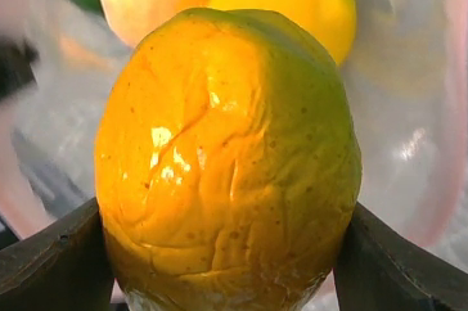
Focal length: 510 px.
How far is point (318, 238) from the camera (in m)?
0.105
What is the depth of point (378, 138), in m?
0.282
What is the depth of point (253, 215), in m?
0.096
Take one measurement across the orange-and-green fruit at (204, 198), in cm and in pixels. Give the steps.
True size ≈ 5.7 cm
Endpoints: (102, 218), (360, 168)
Size in the image = √((360 − 102)² + (218 − 168)²) = 263 px
